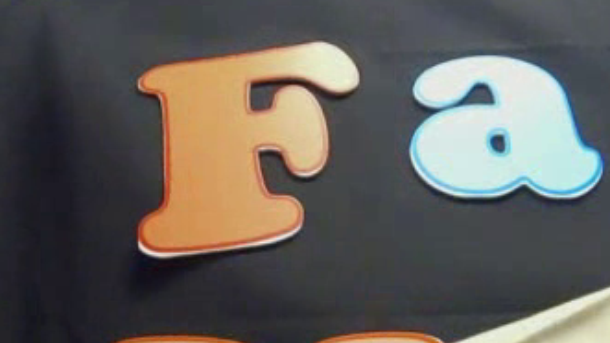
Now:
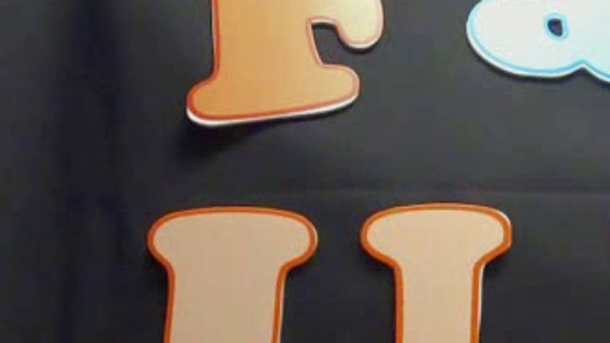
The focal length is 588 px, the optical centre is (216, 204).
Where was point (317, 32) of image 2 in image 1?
[264, 160]
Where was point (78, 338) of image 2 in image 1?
out of view
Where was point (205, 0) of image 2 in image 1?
[157, 125]
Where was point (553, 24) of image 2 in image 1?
[496, 141]
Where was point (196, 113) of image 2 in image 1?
[147, 245]
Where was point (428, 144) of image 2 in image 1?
[369, 271]
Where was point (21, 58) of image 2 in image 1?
out of view
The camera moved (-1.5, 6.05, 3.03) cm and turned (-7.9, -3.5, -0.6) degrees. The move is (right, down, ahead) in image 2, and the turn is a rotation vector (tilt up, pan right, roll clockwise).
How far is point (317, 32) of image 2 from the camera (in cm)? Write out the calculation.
In image 1: (264, 160)
Lens distortion: too large to triangulate
Depth by eye ≈ 59.9 cm
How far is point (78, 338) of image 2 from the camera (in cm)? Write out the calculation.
In image 1: out of view, so can't triangulate
Depth by eye ≈ 54.1 cm
